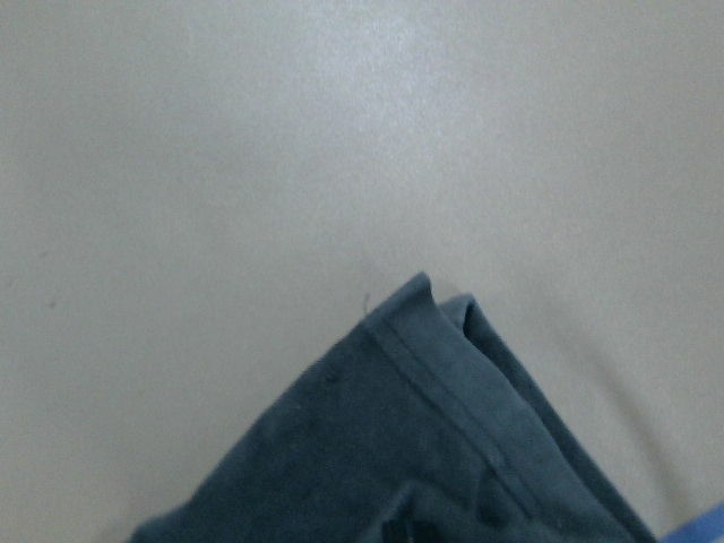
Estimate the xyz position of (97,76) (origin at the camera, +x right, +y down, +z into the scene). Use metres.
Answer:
(-0.113, -0.082, 0.221)

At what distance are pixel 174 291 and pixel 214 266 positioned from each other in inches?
0.72

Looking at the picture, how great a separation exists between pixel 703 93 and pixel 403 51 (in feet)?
0.38

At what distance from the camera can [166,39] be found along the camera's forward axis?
0.726ft

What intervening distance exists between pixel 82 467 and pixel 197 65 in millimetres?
167

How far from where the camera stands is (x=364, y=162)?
0.20 m

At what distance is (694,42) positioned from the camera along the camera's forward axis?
20.4 centimetres

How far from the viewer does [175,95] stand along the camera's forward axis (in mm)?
216

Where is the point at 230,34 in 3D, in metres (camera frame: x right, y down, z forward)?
(-0.056, -0.099, 0.219)

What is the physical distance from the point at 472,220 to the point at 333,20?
0.333ft

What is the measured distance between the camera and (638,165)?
19.9cm

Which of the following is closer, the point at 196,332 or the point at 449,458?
the point at 449,458

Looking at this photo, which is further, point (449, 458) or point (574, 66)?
point (574, 66)

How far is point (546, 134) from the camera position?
0.20 meters

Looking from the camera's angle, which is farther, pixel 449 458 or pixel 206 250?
pixel 206 250

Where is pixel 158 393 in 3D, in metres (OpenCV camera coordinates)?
(-0.078, 0.047, 0.200)

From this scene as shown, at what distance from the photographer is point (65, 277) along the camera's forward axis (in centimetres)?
20.8

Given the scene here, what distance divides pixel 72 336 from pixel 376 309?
12.0 centimetres

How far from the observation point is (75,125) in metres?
0.22

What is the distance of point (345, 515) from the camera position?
0.18m

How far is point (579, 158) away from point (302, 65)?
11.6 cm
